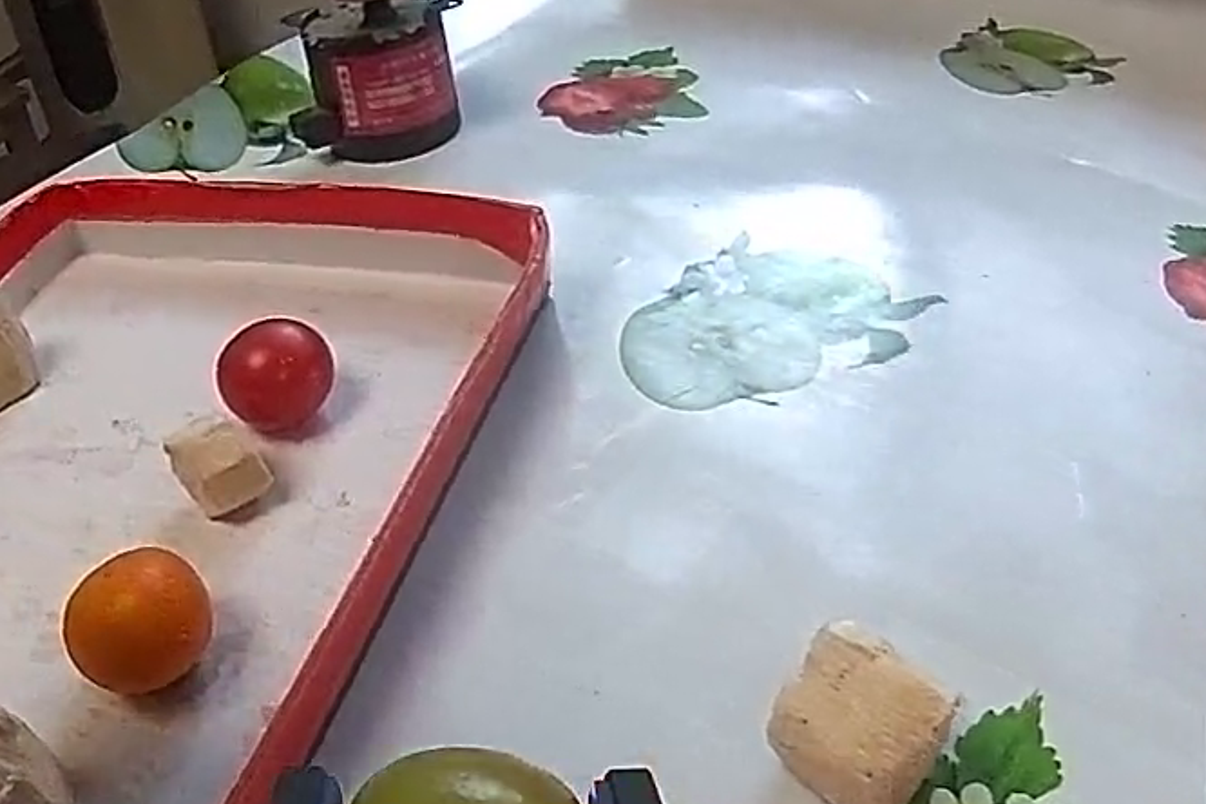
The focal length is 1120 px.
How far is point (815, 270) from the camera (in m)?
0.340
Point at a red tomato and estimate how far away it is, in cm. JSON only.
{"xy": [270, 373], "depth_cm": 30.1}
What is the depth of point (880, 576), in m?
0.250
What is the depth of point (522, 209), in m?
0.330
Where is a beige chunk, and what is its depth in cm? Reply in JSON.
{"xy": [855, 725], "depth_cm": 19.6}
